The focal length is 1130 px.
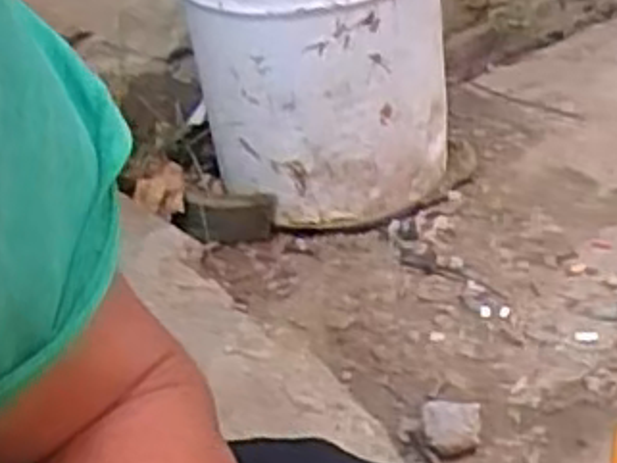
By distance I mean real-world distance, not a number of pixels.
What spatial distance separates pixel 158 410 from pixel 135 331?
26 millimetres

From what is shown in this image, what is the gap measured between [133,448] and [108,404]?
0.019m

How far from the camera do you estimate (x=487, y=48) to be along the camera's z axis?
1727mm

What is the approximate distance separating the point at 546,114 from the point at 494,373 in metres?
0.552

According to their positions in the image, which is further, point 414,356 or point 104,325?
point 414,356

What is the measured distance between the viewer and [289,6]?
1.115 m

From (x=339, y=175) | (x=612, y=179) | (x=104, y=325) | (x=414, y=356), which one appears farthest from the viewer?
(x=612, y=179)

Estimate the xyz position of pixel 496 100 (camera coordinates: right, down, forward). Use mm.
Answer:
(263, -183, 1557)

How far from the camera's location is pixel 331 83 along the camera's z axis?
117.5 centimetres

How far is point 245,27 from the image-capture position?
1158 millimetres

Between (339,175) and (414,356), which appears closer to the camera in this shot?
(414,356)

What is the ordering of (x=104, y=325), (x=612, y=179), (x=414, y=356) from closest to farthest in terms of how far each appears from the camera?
(x=104, y=325), (x=414, y=356), (x=612, y=179)

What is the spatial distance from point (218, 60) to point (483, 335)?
1.338ft

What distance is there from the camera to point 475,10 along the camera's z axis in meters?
1.722

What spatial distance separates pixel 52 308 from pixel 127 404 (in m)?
0.057

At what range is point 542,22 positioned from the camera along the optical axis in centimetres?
185.9

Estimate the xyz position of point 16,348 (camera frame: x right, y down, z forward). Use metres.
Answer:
(-0.079, 0.031, 0.311)

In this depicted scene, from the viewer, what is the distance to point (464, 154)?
53.26 inches

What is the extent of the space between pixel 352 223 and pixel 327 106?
0.480 ft

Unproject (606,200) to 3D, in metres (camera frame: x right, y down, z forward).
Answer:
(0.353, -0.036, 1.319)

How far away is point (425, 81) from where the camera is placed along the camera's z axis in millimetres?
1218

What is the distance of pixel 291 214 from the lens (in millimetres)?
1257
